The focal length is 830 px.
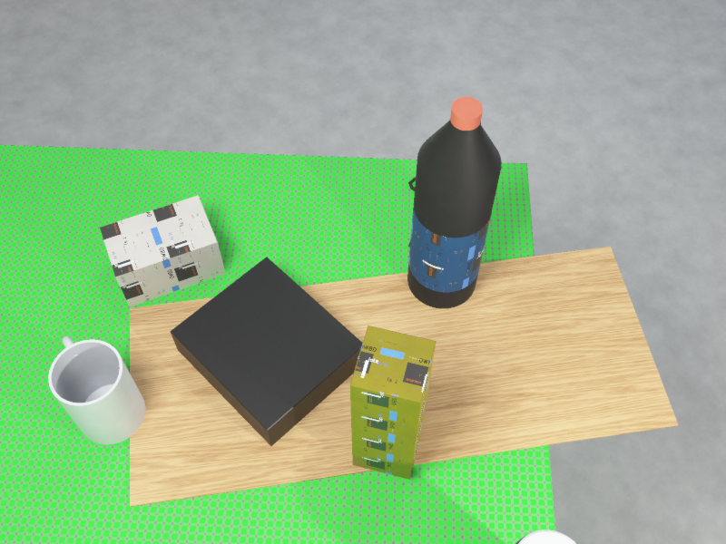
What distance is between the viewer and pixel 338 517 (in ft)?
2.951

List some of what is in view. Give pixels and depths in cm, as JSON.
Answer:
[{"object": "box", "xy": [389, 400], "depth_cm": 75.5}]

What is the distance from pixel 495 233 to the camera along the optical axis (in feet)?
3.619

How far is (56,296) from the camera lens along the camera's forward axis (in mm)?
1051

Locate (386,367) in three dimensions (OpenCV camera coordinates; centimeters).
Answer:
(2.1, 8.8, 75.9)

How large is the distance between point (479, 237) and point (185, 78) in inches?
62.41

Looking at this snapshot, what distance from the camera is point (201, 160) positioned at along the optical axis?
117.1cm

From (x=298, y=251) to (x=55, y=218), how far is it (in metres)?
0.334

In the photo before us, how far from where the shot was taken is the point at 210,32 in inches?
94.37

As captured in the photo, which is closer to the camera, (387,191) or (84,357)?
(84,357)

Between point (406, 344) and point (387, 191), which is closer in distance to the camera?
point (406, 344)

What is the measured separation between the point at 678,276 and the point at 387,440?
1.328 meters

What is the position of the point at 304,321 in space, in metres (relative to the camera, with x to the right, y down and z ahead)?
(-0.069, 0.058, 0.971)

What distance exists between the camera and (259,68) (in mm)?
2317

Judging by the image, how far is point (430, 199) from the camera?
34.20 inches

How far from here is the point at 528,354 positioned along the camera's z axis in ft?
3.290

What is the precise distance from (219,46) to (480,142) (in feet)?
5.610

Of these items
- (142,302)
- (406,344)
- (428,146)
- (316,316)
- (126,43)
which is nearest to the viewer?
(406,344)
